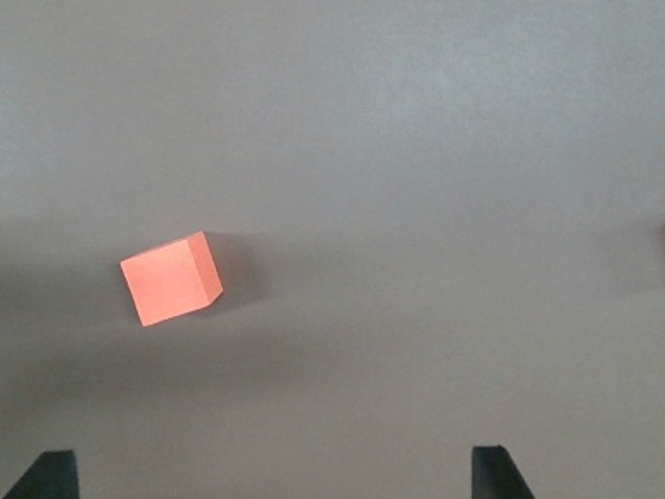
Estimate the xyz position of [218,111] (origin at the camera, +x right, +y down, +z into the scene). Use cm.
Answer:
(-10.3, -12.5, 59.6)

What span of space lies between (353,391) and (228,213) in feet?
0.660

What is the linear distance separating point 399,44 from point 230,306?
11.13 inches

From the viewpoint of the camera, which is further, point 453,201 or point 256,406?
point 256,406

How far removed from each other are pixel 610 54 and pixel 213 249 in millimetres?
392

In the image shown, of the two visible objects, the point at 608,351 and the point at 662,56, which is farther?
the point at 608,351

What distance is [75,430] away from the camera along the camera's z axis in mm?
650

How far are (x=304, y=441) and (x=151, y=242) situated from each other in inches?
9.28

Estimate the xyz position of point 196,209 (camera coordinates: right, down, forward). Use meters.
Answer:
(-0.125, -0.037, 0.611)

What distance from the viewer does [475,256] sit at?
0.605 metres

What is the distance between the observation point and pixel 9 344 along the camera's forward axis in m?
0.640

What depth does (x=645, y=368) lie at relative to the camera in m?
0.614

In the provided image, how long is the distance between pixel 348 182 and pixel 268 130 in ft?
0.280

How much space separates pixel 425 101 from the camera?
586 millimetres

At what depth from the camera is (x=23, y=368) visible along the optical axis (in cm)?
64.3

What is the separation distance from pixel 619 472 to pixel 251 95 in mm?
483

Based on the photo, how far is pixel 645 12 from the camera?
22.25 inches

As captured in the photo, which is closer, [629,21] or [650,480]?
[629,21]

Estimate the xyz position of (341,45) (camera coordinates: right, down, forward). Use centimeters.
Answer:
(0.7, -18.0, 58.2)

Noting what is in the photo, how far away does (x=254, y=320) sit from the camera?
24.59 inches

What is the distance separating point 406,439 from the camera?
2.083 feet
